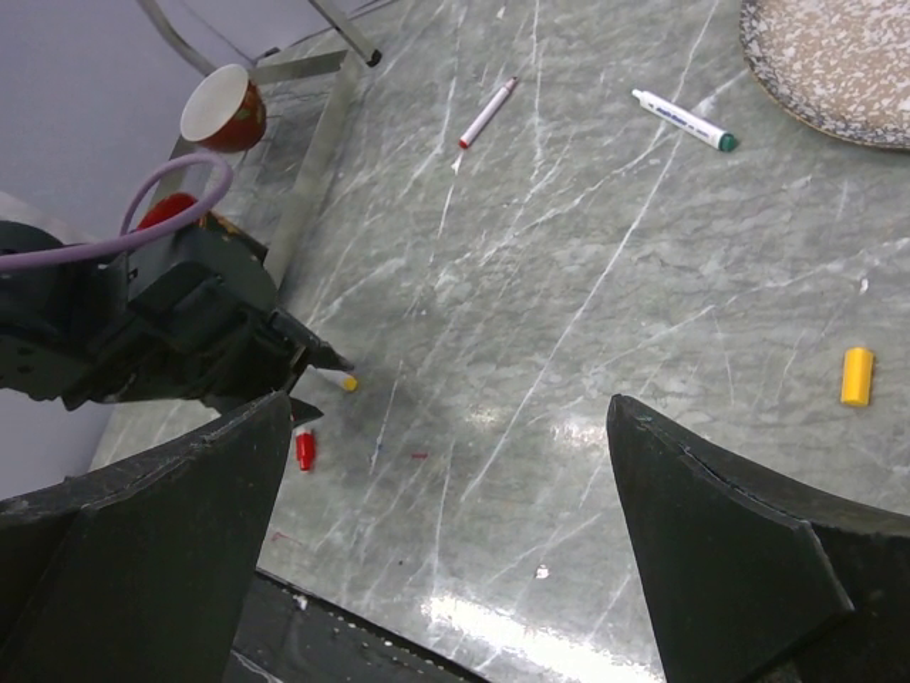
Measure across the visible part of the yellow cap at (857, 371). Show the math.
True size ≈ 3.4 cm
Edge pixels: (854, 406), (861, 345)
Size in pixels = √((861 - 854)² + (406 - 345)²) = 61 px
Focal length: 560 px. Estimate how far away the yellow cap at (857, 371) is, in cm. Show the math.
Depth = focal length × true size / size in pixels = 560 × 3.4 / 61 = 31.2 cm
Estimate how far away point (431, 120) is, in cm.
60.6
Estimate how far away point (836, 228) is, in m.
0.343
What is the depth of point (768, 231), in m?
0.366
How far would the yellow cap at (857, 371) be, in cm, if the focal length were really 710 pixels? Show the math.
Depth = focal length × true size / size in pixels = 710 × 3.4 / 61 = 39.6 cm
